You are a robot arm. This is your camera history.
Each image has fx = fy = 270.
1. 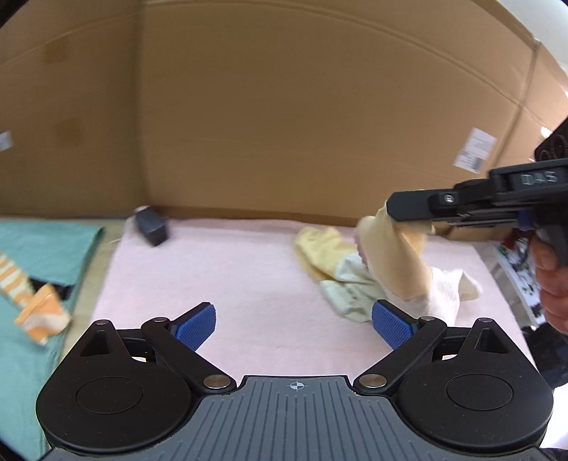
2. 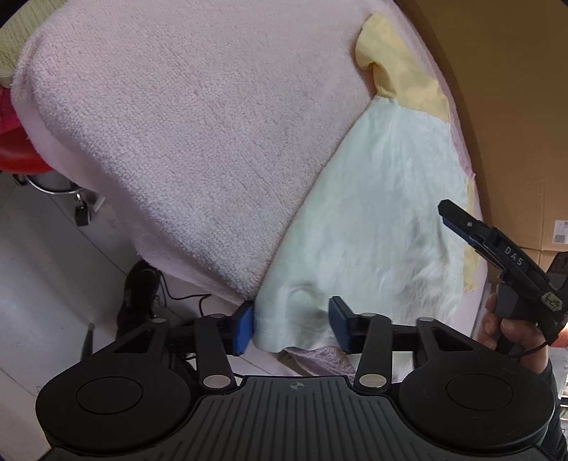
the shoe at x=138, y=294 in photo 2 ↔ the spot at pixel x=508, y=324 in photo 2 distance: 0.77 meters.
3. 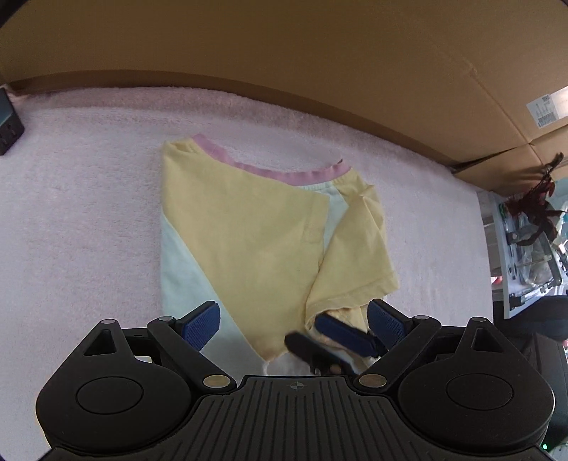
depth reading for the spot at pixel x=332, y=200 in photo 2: 0.19 meters.
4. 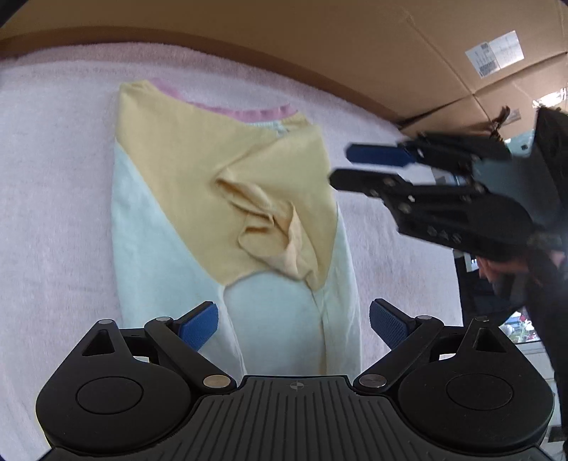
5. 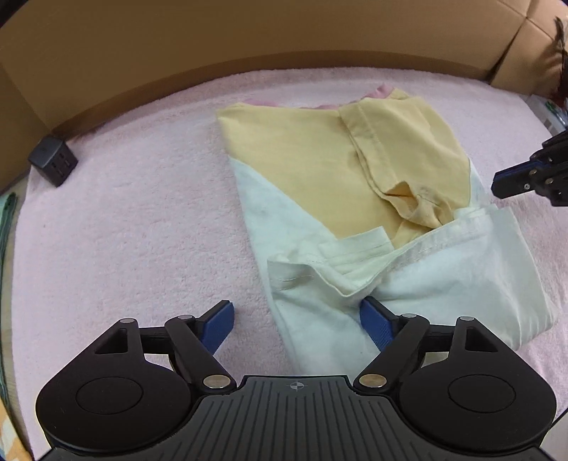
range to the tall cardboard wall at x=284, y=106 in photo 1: 0.33 meters.
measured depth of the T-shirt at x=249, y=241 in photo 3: 0.22 meters.
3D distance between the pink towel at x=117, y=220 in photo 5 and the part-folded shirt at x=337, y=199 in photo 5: 0.18 meters.
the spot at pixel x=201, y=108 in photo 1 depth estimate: 0.32 meters.
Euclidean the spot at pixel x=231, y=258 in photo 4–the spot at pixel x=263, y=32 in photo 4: 0.23 meters.
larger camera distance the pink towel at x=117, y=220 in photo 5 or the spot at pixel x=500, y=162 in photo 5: The spot at pixel x=500, y=162 in photo 5.
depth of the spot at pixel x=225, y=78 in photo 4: 0.25 meters.
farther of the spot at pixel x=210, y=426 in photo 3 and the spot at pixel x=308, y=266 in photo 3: The spot at pixel x=308, y=266 in photo 3.
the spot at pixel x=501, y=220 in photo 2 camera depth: 0.49 meters.
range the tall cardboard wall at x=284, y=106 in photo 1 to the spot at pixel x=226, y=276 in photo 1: 0.28 meters.
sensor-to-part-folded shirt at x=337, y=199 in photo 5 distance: 0.19 meters.
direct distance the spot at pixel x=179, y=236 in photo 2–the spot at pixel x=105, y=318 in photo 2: 0.80 meters.
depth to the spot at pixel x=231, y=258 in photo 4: 0.20 meters.
